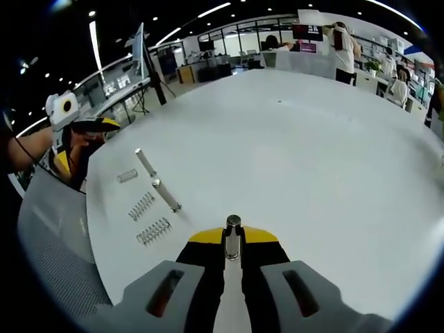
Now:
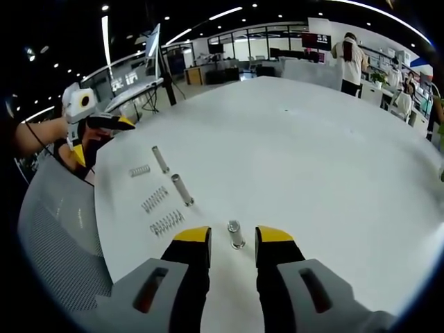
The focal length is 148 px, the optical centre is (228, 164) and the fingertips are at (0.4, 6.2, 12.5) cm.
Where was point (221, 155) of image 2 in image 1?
[211, 154]
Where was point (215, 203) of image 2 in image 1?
[204, 207]
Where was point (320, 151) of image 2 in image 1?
[318, 143]
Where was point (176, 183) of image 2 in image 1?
[158, 189]
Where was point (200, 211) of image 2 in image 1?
[188, 217]
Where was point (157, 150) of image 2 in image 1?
[141, 153]
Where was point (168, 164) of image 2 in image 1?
[156, 167]
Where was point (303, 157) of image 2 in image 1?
[300, 151]
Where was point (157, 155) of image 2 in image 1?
[142, 159]
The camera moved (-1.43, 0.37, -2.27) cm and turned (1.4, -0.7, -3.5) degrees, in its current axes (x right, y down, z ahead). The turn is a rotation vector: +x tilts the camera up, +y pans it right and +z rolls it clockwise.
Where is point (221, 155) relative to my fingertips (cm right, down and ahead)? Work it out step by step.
In image 1: (211, 154)
Lens distortion: small
With the camera's turn undone = (211, 154) rotated by (-1.4, 0.7, 3.5) degrees = (213, 157)
Shift in x = 213 - 221 = -8 px, too small to triangulate
Estimated depth ≈ 29.4 cm
Right of the camera = (x - centre x) · depth / focal length = (221 - 228) · 29.4 / 148 = -1.4 cm
Down from the camera = (y - centre y) · depth / focal length = (155 - 164) · 29.4 / 148 = -1.8 cm
From the fingertips = (right, down, depth) - fingertips = (-1.4, -1.8, 29.4) - (0.4, 6.2, 12.5) = (-1.8, -8.0, 16.9) cm
Between the fingers? no
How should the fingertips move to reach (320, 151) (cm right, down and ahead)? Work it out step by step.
In image 1: (318, 143)
Lens distortion: too large to triangulate
Estimated depth ≈ 26.5 cm
Right of the camera ≈ 19.2 cm
Down from the camera ≈ -2.7 cm
From the fingertips = (right, down, depth) - fingertips = (19.2, -2.7, 26.5) - (0.4, 6.2, 12.5) = (18.8, -8.9, 14.0) cm
Between the fingers? no
